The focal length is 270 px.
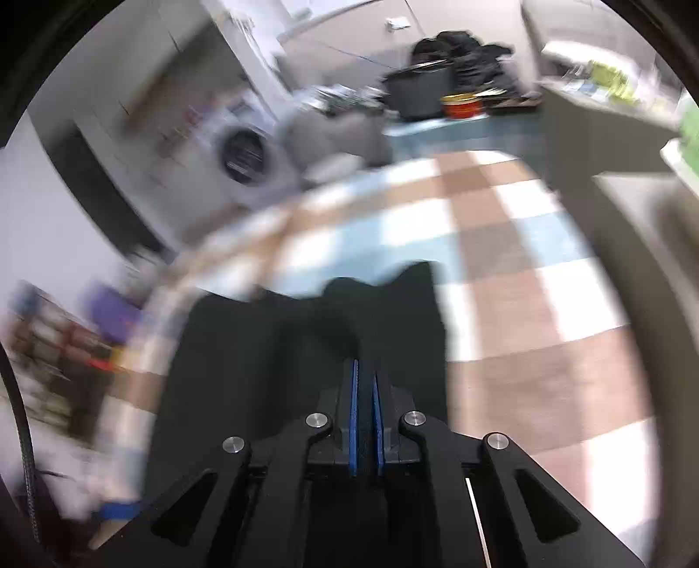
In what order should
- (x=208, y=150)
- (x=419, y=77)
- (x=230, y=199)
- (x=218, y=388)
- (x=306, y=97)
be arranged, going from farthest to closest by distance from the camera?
(x=230, y=199), (x=208, y=150), (x=306, y=97), (x=419, y=77), (x=218, y=388)

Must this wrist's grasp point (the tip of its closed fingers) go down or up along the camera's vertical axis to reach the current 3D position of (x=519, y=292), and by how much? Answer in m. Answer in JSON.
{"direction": "up", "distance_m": 0.043}

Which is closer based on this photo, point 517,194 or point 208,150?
point 517,194

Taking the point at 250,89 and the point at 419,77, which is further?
the point at 250,89

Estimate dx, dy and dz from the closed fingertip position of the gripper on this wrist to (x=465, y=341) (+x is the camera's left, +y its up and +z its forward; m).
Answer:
(-0.070, 0.010, 0.045)

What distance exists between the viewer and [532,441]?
115 mm

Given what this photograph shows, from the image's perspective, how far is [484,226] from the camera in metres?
0.234

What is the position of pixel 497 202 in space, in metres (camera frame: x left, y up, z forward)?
(-0.147, 0.106, 0.248)

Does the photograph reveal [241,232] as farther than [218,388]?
Yes

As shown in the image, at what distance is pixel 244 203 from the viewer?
85.59 inches

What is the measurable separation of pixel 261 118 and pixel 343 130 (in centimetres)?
71.9

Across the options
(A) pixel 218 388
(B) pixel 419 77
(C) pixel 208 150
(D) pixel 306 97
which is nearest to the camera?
(A) pixel 218 388

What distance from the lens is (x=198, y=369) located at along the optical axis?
0.641 feet

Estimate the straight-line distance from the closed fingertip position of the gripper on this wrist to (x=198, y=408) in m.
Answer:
0.145

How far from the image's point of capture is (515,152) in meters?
0.720

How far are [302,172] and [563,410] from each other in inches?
84.26

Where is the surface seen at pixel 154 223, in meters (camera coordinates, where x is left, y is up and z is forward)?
(2.663, 1.012, 2.584)

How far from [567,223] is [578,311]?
0.342ft

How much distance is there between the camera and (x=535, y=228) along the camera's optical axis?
0.208 m

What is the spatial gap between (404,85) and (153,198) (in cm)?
308.3

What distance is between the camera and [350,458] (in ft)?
0.209

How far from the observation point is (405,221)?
0.284 m

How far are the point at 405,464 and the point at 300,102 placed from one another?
6.231 ft

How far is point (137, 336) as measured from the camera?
16.17 inches

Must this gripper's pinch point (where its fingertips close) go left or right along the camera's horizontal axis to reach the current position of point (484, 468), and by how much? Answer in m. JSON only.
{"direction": "right", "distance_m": 0.033}

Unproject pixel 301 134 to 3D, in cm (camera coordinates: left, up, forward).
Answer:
(39.3, 109.9, 148.5)

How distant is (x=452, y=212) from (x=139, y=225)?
145.26 inches
